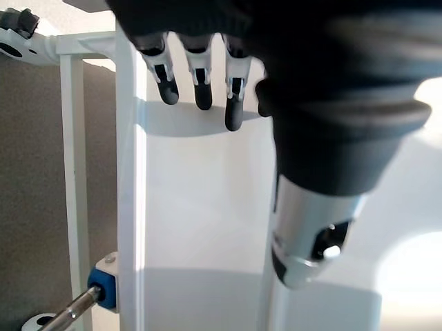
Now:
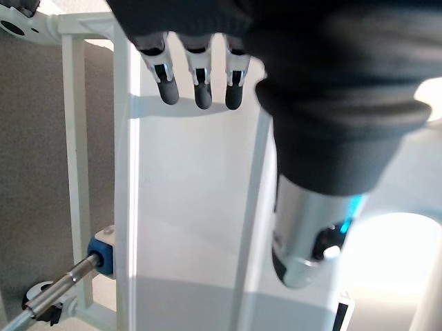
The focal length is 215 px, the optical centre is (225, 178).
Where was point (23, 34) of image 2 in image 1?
[20, 55]
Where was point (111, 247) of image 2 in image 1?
[113, 277]
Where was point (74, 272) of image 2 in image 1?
[73, 308]
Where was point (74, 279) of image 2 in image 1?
[73, 316]
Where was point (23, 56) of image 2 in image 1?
[20, 77]
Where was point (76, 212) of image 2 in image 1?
[74, 237]
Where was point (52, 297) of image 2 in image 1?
out of view
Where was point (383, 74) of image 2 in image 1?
on the gripper
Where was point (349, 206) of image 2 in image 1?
on the gripper
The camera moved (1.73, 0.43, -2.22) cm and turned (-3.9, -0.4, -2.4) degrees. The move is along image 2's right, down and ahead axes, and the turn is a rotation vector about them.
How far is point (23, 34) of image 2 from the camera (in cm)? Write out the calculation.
Same point in image 1: (20, 55)
Lens distortion: small
Corrected for the turn = (20, 55) rotated by (3.9, 0.4, 2.4) degrees = (20, 27)
Disparity in y = 27 − 34 = -7 px, too small to triangulate
Estimated depth ≈ 42.0 cm
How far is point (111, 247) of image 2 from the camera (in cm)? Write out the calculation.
Same point in image 1: (113, 277)
Lens distortion: small
Corrected for the turn = (113, 277) rotated by (3.9, 0.4, 2.4) degrees = (114, 255)
Disparity in y = 255 − 247 = 8 px, too small to triangulate
Estimated depth ≈ 31.8 cm
